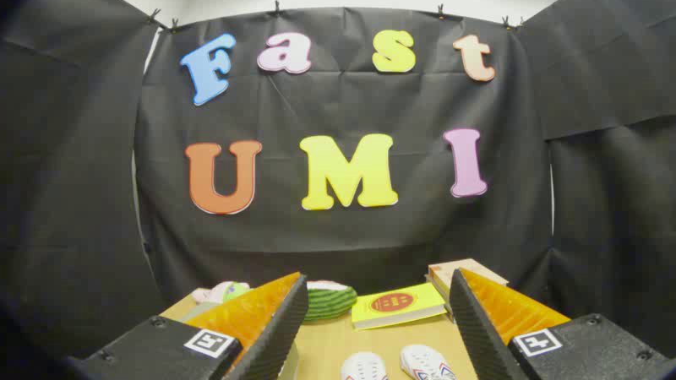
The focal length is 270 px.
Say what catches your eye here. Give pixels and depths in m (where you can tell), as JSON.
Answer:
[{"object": "pale toy", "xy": [220, 292], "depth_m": 0.733}, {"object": "yellow book", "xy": [399, 305], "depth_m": 0.749}, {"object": "tan book", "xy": [482, 270]}]

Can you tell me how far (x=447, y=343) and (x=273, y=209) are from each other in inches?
31.15

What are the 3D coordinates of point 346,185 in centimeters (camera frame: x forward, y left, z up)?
(103.6, -3.3, 2.0)

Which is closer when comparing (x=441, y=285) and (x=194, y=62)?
(x=441, y=285)

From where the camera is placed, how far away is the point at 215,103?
1.063 meters

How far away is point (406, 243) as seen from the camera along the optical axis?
39.91 inches

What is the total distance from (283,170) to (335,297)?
0.570m

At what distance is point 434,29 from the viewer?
1.082 metres

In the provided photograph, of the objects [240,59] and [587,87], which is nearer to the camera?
[587,87]

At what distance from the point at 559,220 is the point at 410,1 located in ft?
5.017

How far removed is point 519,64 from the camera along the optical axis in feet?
3.315

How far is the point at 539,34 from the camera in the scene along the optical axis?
0.853m

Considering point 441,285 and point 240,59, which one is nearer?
point 441,285

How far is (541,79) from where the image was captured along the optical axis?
94.1 centimetres

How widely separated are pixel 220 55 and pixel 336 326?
1383 mm

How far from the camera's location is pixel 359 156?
1.046 m

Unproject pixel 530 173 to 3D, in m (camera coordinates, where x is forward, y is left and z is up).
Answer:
(0.990, -0.847, 0.067)

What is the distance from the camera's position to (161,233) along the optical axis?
1013mm
